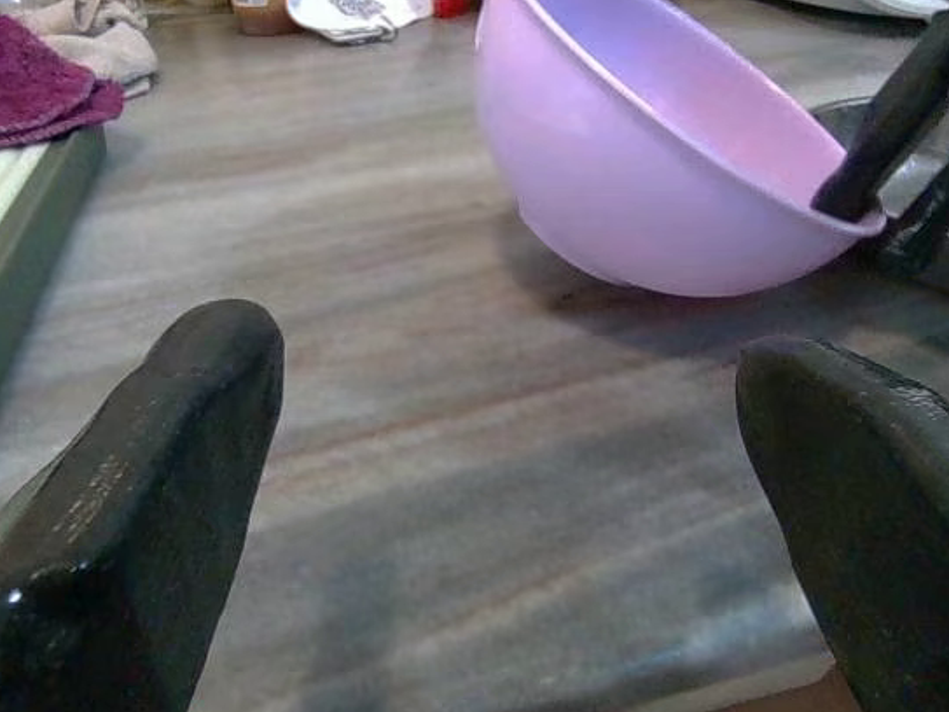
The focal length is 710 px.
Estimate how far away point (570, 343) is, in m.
0.218
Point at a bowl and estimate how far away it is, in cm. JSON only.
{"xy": [656, 160], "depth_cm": 16.6}
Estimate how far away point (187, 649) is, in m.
0.072
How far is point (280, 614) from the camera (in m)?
0.144
